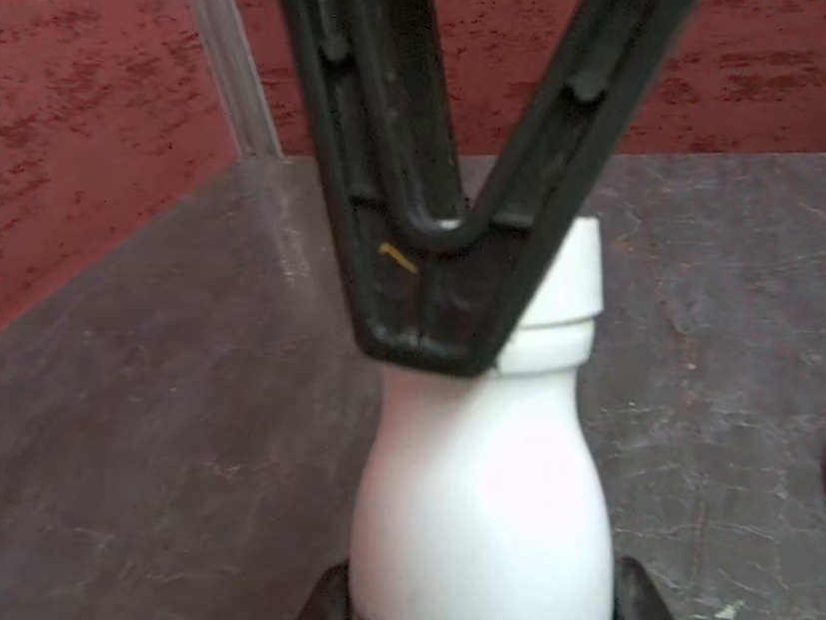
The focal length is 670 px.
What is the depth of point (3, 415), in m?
0.420
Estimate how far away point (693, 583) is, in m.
0.258
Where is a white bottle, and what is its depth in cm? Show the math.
Pixel: (483, 530)
Edges: (355, 518), (608, 518)
Apparent size = 608 - 355 = 253 px
Physical size: about 3.0 cm
Depth = focal length * physical size / apparent size = 670 * 3.0 / 253 = 7.9 cm
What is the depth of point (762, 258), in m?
0.429
